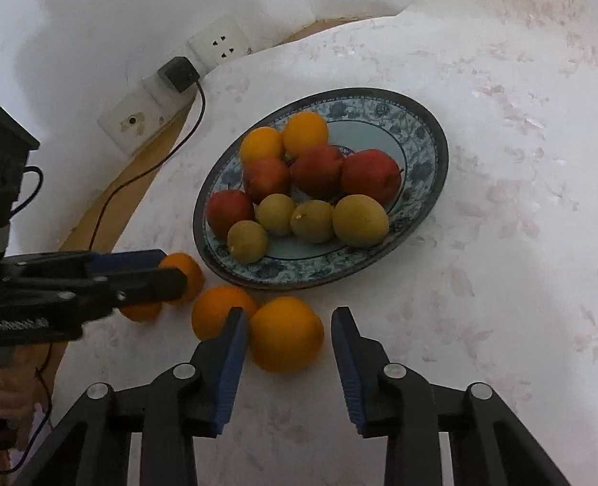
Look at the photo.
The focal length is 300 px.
Distance from the black charger at (178, 74) to point (234, 323), in millimeters? Answer: roughly 364 millimeters
Check whether the distance from the camera to the black charger at (178, 74) is below 140 millimeters. Answer: no
If you measured from the camera, how much farther would the blue patterned plate at (435, 144) be than point (234, 323), in millimeters? Answer: roughly 47 millimeters
distance camera point (504, 347)
(Unit: millimeters) Answer: roughly 99 millimeters
Check if point (102, 121) is closer to camera than point (51, 316). Answer: no
Between point (388, 12) and point (450, 221), what's closest to the camera? Answer: point (450, 221)
If I'm looking through this camera, how far away is point (220, 406), in millimeters? Answer: roughly 68 millimeters
need distance the blue patterned plate at (435, 144) to point (51, 316)
(Unit: millimeters) Answer: roughly 208 millimeters
